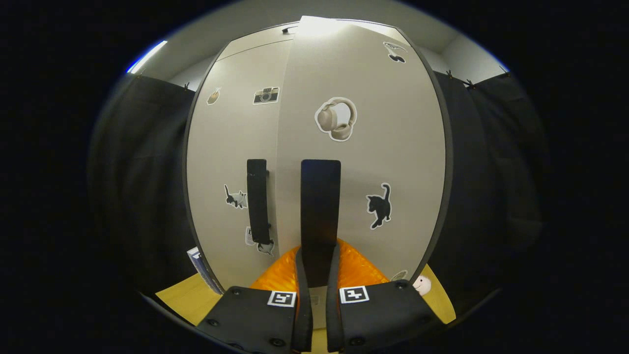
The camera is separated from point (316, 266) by 4.9 in.
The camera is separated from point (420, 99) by 5.8 in.
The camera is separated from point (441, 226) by 6.4 in.
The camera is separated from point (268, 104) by 6.5 in.
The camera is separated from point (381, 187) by 6.3 in.
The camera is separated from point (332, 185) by 4.9 in.
